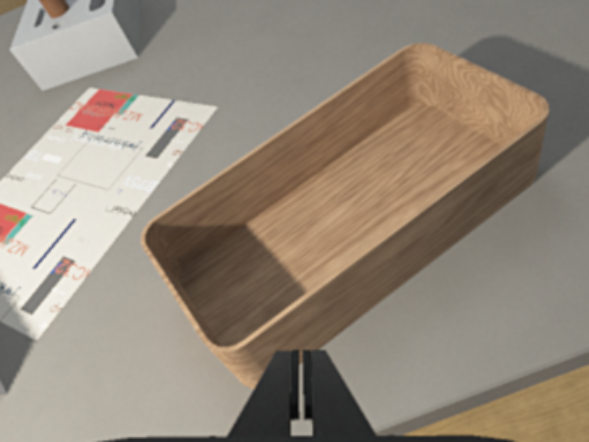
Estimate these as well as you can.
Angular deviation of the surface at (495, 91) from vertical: 0 deg
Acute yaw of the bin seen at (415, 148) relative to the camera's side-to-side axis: 34 deg
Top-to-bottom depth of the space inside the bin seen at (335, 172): 6.0 centimeters
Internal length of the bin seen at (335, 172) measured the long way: 27.5 centimeters
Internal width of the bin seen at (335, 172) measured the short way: 13.4 centimeters
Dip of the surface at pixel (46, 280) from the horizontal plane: 0 deg
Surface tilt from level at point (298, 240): 0 deg
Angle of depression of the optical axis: 48 deg
